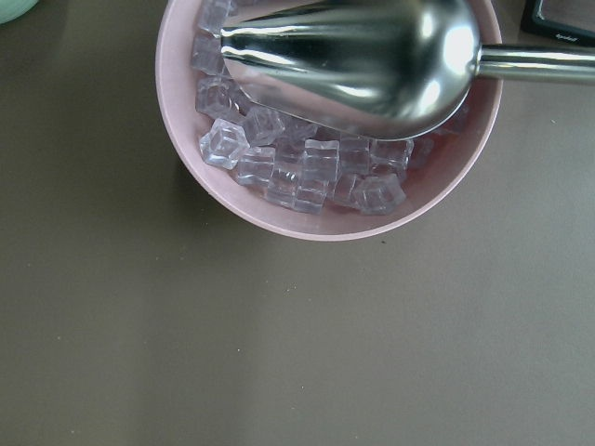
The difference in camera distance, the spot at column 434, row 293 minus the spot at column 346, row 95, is 0.098 metres.
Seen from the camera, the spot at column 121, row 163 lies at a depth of 0.346 metres.
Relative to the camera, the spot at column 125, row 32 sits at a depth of 0.344 metres.
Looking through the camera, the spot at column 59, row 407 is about 0.349 metres away.
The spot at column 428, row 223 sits 0.344 metres from the camera.
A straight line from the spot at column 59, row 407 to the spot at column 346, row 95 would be 0.332 metres long.
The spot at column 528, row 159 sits 0.341 metres from the camera.
